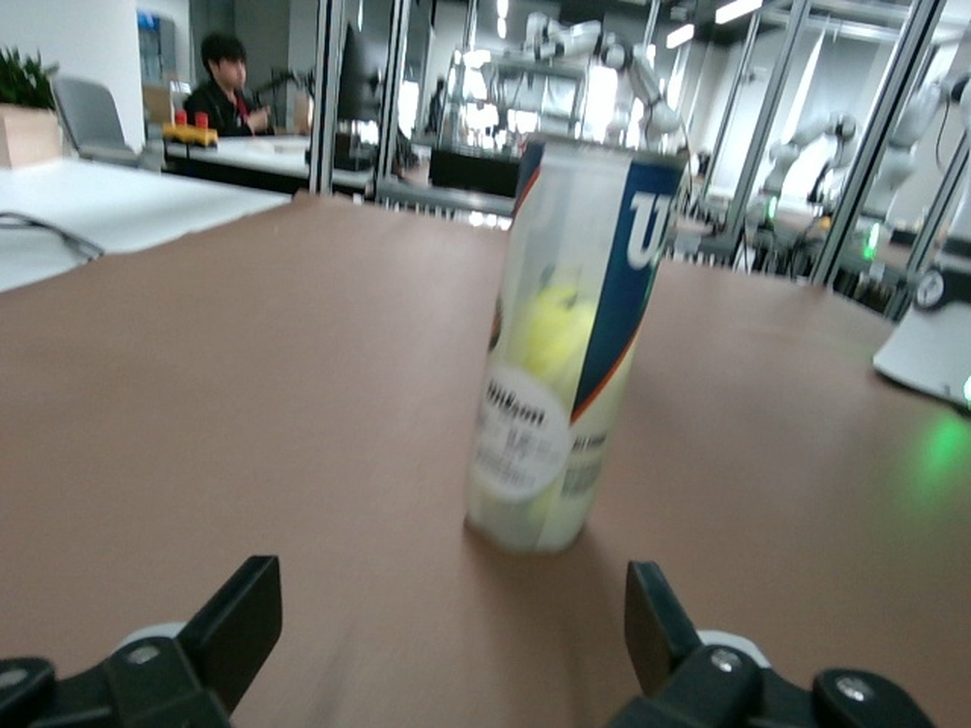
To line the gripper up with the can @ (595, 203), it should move 2 in to the right and 5 in up.
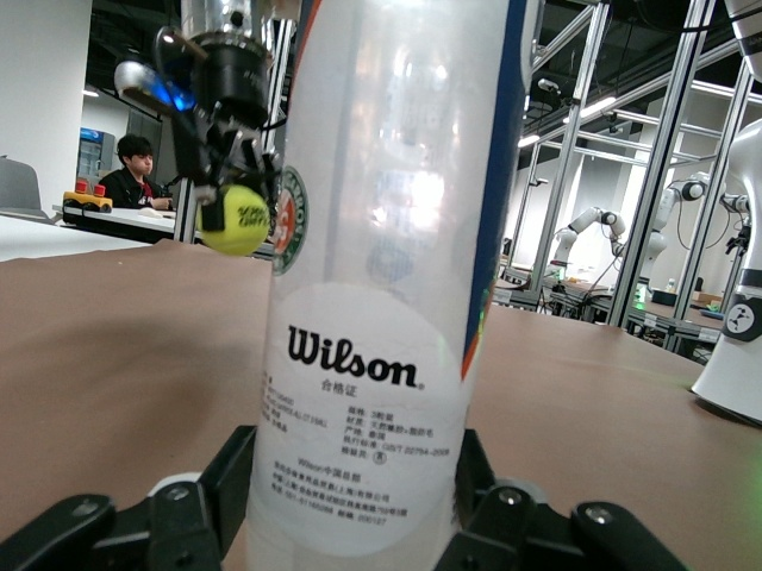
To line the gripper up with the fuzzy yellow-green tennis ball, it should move 4 in to the left and 4 in up.
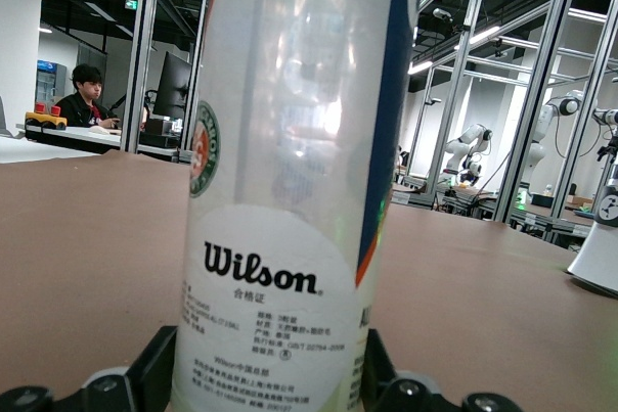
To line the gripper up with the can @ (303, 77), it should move 1 in to the right and 4 in up.
